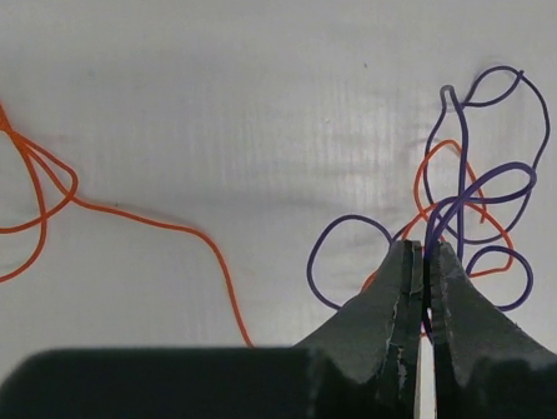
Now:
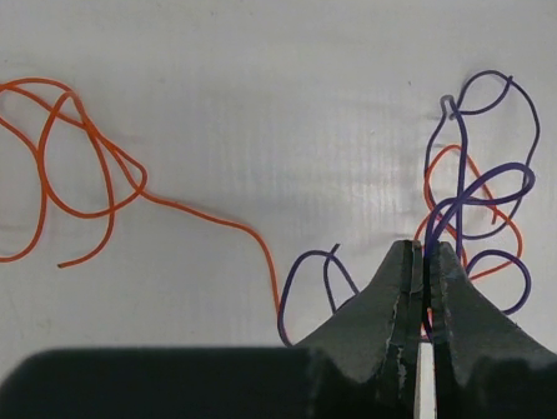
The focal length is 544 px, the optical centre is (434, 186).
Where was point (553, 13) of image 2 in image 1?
out of view
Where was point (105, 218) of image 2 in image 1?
[36, 227]
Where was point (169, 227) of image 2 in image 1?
[109, 233]
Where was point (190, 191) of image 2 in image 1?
[130, 194]
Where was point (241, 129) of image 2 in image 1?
[183, 124]
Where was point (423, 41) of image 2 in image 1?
[380, 20]
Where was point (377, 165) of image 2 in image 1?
[335, 156]
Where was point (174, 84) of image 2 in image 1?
[104, 77]
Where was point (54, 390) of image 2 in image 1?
on the gripper
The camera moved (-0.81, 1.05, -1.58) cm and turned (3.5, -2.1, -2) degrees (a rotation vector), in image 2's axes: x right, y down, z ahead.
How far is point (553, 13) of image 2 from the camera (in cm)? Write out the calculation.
Same point in image 1: out of view, so can't triangulate
Depth ~ 28.4 cm
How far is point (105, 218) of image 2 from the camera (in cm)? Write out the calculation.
Same point in image 1: (36, 227)
Lens distortion: too large to triangulate
Depth ~ 23.2 cm
